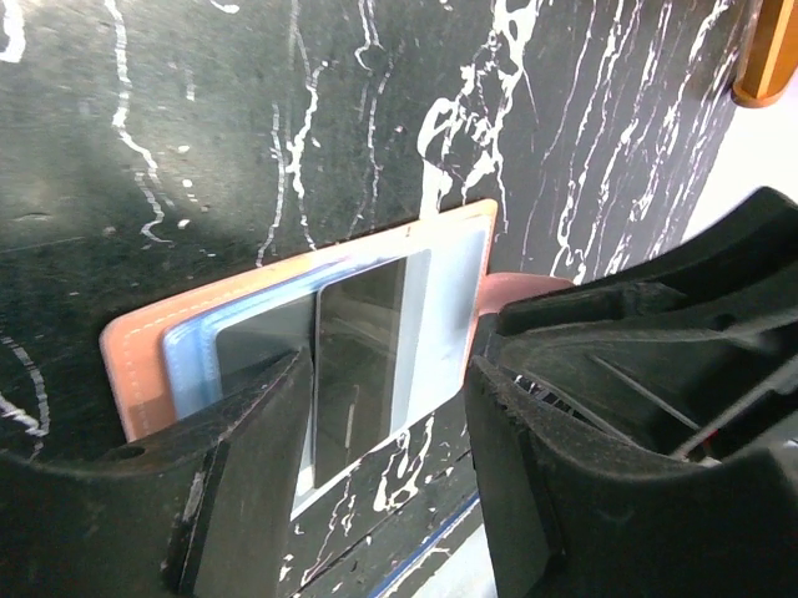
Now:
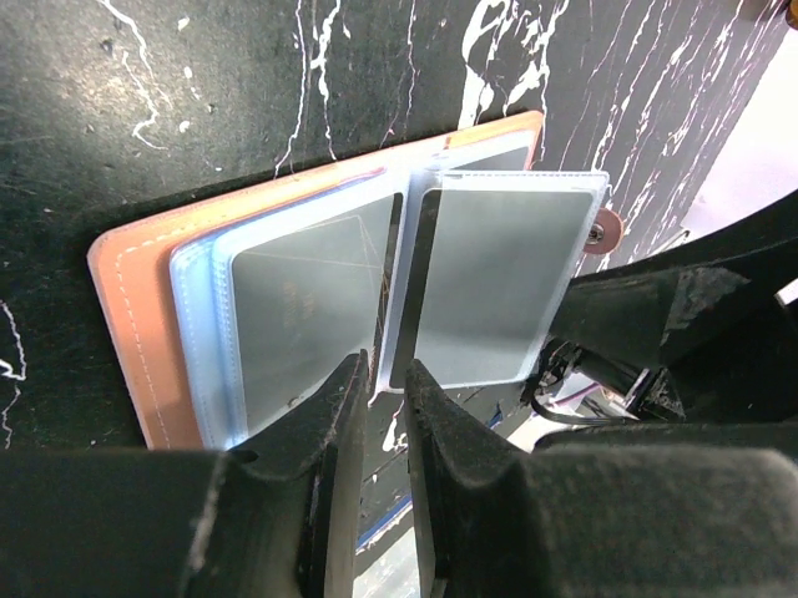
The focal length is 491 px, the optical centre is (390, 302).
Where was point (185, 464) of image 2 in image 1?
on the gripper
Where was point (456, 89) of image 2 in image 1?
[416, 179]
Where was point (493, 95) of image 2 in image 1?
[451, 181]
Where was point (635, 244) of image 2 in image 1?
hidden
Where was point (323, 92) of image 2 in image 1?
[298, 190]
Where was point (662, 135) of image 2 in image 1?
[626, 202]
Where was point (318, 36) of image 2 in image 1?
[291, 148]
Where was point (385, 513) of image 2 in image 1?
[382, 580]
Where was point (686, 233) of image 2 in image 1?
hidden
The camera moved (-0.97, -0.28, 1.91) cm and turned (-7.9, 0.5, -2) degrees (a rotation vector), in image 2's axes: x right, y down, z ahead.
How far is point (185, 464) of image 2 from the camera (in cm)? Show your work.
In image 1: it moves with the camera, so can't triangulate
Depth by eye ≈ 3.4 cm
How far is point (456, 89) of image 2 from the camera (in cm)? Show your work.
In image 1: (416, 179)
Lens distortion: small
Corrected for the turn = (416, 179) rotated by (7.9, -0.5, 2) degrees = (418, 105)
Parallax in x = 418 − 456 = -38 px
Pixels from centre = 418 − 390 = 28 px
Depth = (focal length × move right − pixels from centre × move ahead) / parallax = (491 × (-0.97) − 28 × 1.91) / (-38) = (-476.27 − 53.48) / (-38) = -529.75 / (-38) = 13.9 cm
